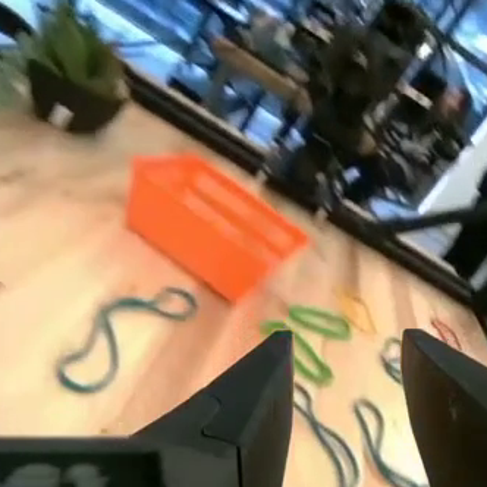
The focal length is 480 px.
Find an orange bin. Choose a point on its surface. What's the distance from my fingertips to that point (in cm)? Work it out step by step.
Where the fingertips would meet: at (353, 351), depth ≈ 11.0 cm
Orange bin: at (197, 214), depth ≈ 39.0 cm
Ahead = object depth − fingertip depth = 39.0 − 11.0 = 28.0 cm
Right of the fingertips ≈ -10.2 cm
Down from the fingertips ≈ -6.3 cm
Total distance = √(ahead² + right² + down²) = √(28.0² + (-10.2)² + (-6.3)²) = 30.5 cm
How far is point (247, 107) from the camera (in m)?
3.16
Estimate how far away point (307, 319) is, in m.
0.47
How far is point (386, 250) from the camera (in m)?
0.77
